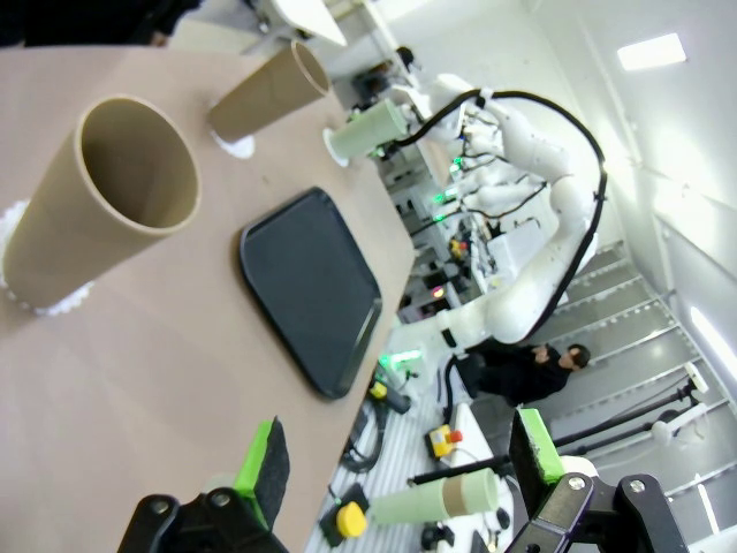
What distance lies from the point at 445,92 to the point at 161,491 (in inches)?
40.43

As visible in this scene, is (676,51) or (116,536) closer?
(116,536)

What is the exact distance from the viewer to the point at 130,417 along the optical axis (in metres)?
0.290

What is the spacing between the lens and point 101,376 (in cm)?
28.0

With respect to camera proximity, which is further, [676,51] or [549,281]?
[676,51]

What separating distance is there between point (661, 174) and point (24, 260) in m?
4.450

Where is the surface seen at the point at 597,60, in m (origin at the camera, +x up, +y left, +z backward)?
(2.258, -2.333, -3.395)

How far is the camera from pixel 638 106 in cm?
313.9

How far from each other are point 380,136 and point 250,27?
2.850 meters

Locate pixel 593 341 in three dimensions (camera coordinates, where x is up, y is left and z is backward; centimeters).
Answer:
(-61.3, -239.2, -397.9)

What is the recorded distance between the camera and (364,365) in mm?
673

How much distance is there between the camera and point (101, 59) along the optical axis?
0.366m

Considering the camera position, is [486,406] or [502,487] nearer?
[502,487]

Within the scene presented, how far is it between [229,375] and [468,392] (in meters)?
2.452

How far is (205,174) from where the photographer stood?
486 millimetres

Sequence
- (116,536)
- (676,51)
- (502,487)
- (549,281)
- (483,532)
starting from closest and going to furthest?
(116,536) < (549,281) < (483,532) < (502,487) < (676,51)

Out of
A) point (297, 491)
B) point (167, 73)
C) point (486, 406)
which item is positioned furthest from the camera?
point (486, 406)

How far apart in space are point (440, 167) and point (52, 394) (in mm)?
2482

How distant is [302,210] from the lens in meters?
0.679

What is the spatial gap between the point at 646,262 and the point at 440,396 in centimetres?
426.0

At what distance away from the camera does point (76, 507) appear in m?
0.214

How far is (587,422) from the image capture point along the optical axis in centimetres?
319.4

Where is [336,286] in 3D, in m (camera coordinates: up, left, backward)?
(-0.005, 0.049, -0.693)
